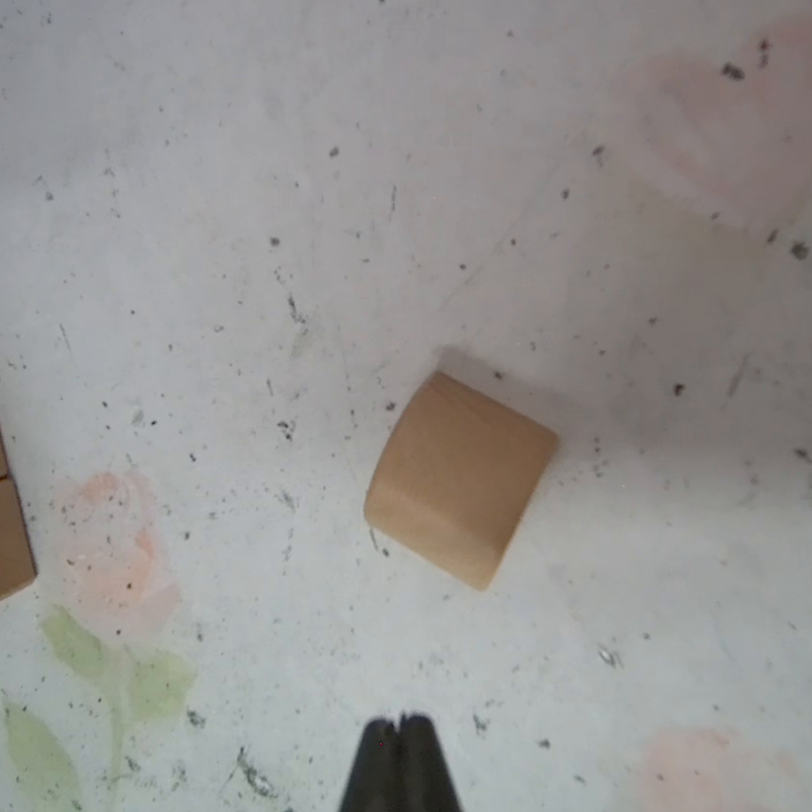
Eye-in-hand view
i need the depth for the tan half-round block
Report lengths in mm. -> 122 mm
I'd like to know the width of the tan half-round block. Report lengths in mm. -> 29 mm
